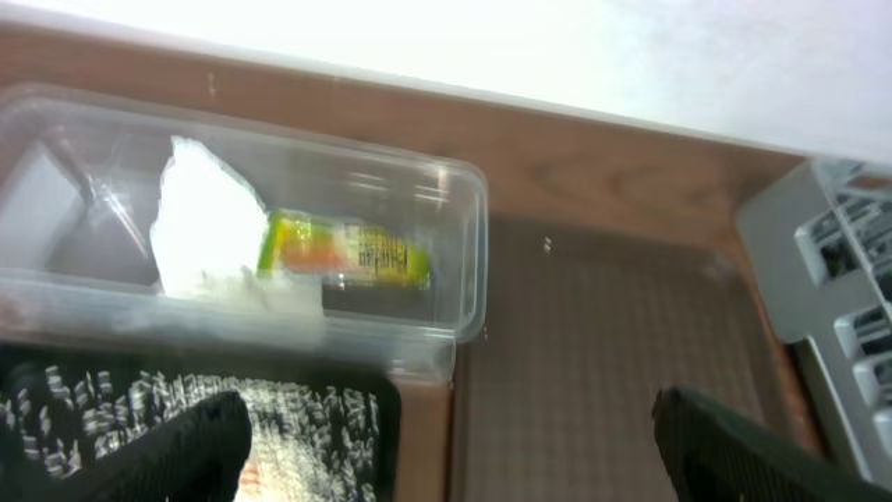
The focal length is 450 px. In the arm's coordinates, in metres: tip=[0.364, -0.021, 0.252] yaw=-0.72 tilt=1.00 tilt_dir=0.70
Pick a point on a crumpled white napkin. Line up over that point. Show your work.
Crumpled white napkin: at (202, 222)
Where the gripper would land: (360, 483)
Offset right in the image: about -0.140 m
Offset up in the image: about 0.172 m
Image right, in the arm's axes = (cos(yaw), sin(yaw)) = (cos(-0.72), sin(-0.72)) = (0.752, -0.659)
Image up, in the arm's axes = (-sin(yaw), cos(yaw)) = (0.659, 0.752)
Move = offset right * image right + offset up * image up = -0.140 * (0.752, -0.659) + 0.172 * (0.659, 0.752) = (0.008, 0.222) m
Target = tip + move = (0.364, -0.021) + (0.008, 0.222) = (0.372, 0.201) m
Length of the move = sqrt(0.008^2 + 0.222^2) = 0.222 m
Lined up to begin with (within 0.02 m)? 0.222 >= 0.02, so no
